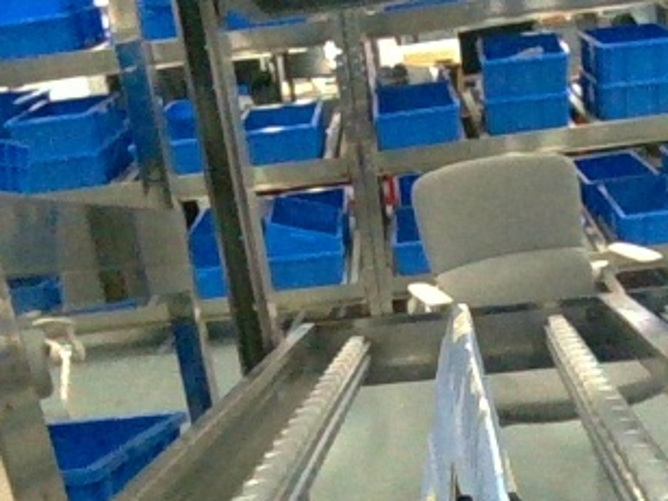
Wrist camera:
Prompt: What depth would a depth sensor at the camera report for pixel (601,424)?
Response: That's 75.2 cm.

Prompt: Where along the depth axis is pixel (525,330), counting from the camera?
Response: Somewhere near 122.6 cm.

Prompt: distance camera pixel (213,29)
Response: Looks like 105.4 cm.

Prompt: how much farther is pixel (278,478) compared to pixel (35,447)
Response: Depth difference is 17.5 cm.

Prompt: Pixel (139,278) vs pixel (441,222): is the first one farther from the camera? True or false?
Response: False

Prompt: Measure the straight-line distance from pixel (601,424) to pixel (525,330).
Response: Somewhere around 47.7 cm.

